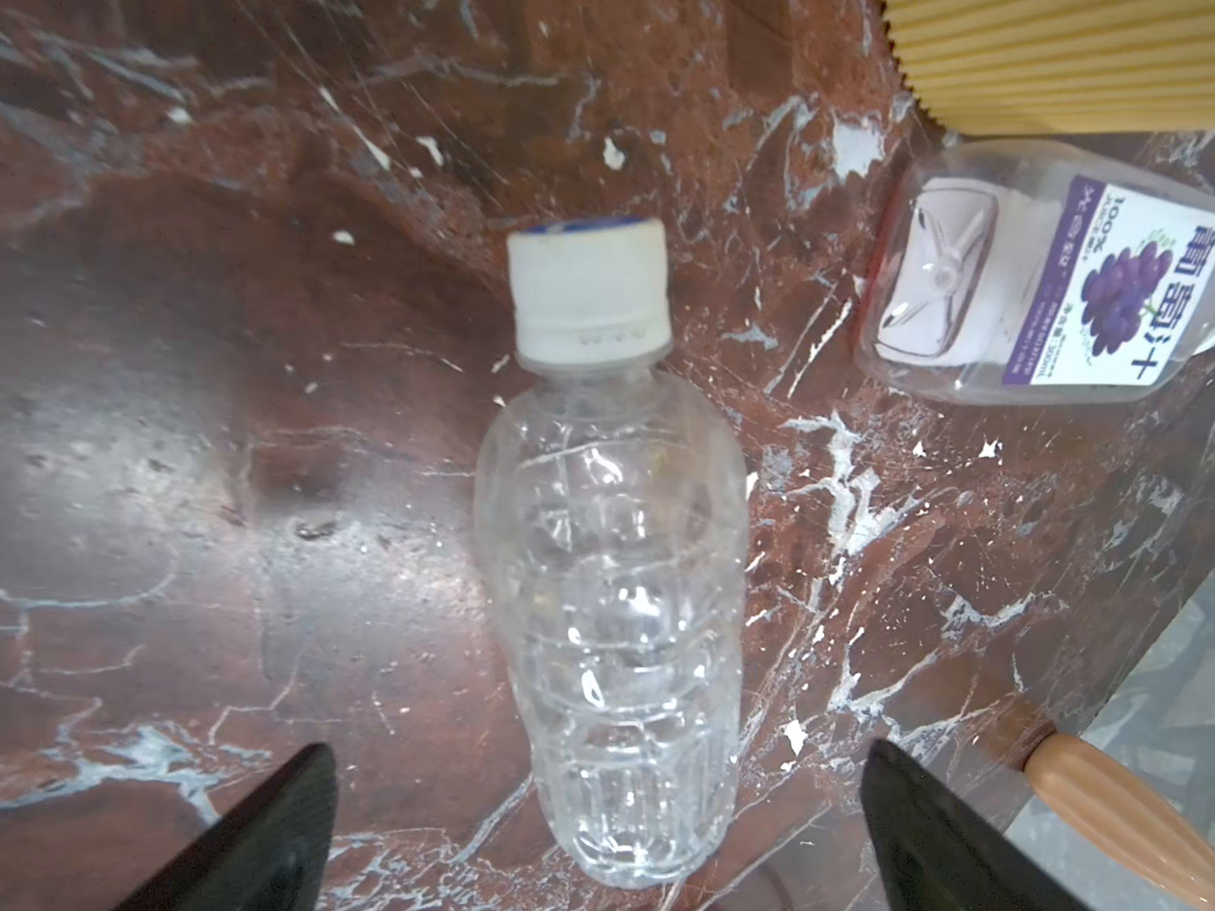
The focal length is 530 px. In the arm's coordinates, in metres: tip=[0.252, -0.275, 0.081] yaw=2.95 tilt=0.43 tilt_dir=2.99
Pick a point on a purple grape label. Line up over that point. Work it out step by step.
Purple grape label: at (1052, 300)
Where the gripper would land: (546, 679)
Error right in the picture ≈ 0.156 m
Error up in the picture ≈ 0.063 m
Picture right, in the arm's axes = (cos(yaw), sin(yaw)) = (cos(2.95), sin(2.95)) = (-0.982, 0.190)
Picture up, in the arm's axes = (-sin(yaw), cos(yaw)) = (-0.190, -0.982)
Move = error right · picture right + error up · picture up = 0.156 · (-0.982, 0.190) + 0.063 · (-0.190, -0.982) = (-0.165, -0.032) m
New position = tip + move = (0.252, -0.275) + (-0.165, -0.032) = (0.087, -0.307) m
Length of the move = √((-0.165)² + (-0.032)²) = 0.168 m
Lined up before the move (within 0.02 m)? 0.168 ≥ 0.02, so no
